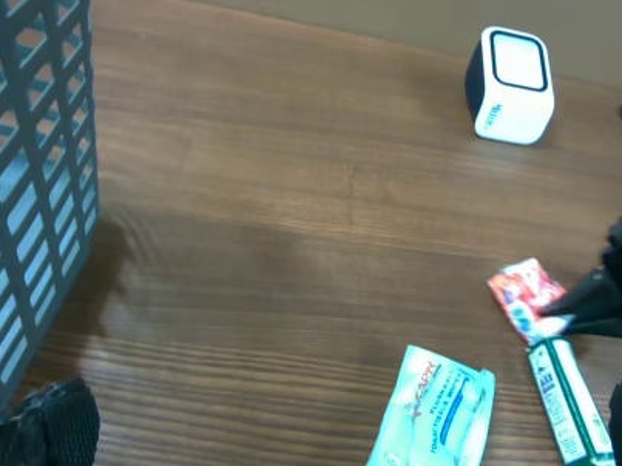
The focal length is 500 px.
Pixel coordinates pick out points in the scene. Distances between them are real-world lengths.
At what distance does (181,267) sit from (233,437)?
14.2cm

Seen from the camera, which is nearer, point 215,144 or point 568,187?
point 215,144

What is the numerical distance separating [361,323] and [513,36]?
1.383ft

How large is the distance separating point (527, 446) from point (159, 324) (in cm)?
28.3

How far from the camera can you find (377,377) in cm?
37.3

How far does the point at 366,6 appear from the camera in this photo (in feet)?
2.216

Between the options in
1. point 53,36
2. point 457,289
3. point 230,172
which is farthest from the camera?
point 230,172

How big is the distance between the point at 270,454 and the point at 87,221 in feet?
0.658

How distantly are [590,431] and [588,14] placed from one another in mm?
578

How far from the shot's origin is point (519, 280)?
0.421 meters

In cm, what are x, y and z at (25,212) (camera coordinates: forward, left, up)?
(28.2, 15.2, 1.1)

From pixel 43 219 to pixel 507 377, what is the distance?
0.342 metres

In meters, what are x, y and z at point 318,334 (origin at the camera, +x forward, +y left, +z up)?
(0.391, -0.007, -0.078)

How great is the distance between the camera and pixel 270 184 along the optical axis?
1.597 feet

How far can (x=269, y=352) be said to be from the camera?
1.230 feet

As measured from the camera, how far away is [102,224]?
428 mm

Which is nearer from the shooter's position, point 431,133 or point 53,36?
point 53,36

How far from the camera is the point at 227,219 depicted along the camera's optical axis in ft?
1.477

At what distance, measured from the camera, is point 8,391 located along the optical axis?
30.7 centimetres

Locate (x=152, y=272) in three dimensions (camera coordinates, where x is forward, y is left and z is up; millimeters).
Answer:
(405, 123, -31)

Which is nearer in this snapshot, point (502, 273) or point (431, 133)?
point (502, 273)

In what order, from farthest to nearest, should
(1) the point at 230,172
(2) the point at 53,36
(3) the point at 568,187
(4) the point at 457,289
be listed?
(3) the point at 568,187 > (1) the point at 230,172 > (4) the point at 457,289 > (2) the point at 53,36

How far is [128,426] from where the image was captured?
1.081ft
